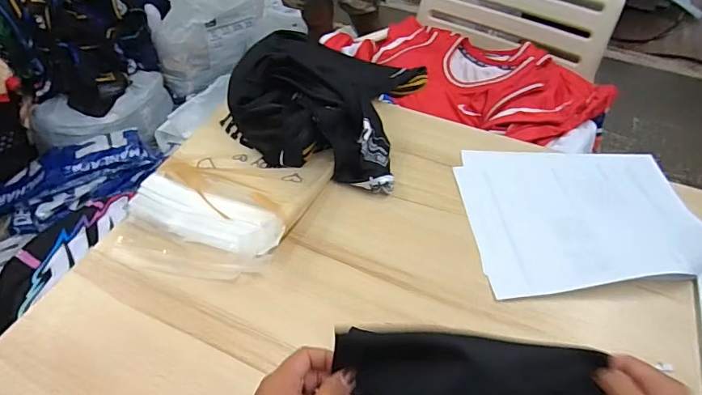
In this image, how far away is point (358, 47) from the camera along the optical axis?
0.948 meters

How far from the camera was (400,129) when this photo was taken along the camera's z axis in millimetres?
679

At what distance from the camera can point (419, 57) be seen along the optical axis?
1.039 metres

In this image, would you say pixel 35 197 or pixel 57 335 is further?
pixel 35 197

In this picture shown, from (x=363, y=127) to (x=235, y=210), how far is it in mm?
209

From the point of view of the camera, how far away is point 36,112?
154.4 centimetres

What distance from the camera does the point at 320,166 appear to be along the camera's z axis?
0.614 meters

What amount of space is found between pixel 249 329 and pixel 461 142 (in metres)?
0.407

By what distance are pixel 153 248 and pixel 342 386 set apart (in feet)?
1.032

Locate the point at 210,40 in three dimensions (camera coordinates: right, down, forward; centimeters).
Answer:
(-58.0, -65.0, 186.3)

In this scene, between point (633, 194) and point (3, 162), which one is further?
point (3, 162)

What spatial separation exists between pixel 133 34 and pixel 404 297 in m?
1.683

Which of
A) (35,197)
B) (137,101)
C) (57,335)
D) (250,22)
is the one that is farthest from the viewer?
(250,22)

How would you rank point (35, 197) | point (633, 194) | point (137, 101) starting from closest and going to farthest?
point (633, 194) < point (35, 197) < point (137, 101)

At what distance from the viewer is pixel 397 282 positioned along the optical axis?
0.527 metres

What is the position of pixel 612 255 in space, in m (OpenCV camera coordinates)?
(0.310, 0.068, 0.534)

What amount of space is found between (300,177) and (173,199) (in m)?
0.163

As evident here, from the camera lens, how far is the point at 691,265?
51.6cm

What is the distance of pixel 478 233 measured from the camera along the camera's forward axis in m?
0.569

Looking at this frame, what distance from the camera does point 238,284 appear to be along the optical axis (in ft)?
1.680

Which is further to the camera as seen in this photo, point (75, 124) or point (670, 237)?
point (75, 124)

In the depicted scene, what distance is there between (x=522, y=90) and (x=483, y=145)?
27.5 cm

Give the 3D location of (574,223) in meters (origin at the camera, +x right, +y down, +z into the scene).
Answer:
(0.283, 0.033, 0.570)
